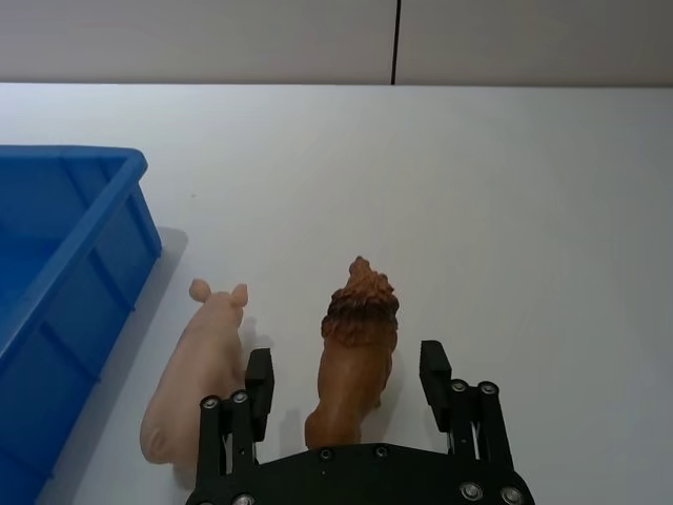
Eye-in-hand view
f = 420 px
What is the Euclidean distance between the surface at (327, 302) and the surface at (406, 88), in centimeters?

The distance is about 31.4 cm.

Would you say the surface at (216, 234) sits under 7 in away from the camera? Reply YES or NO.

NO

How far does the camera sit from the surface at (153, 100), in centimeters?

Approximately 45.6 cm.

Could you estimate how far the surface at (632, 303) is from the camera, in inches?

Looks like 10.0 in.

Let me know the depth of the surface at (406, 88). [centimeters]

Approximately 46.8 cm.

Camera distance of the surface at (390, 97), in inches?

It's about 17.9 in away.

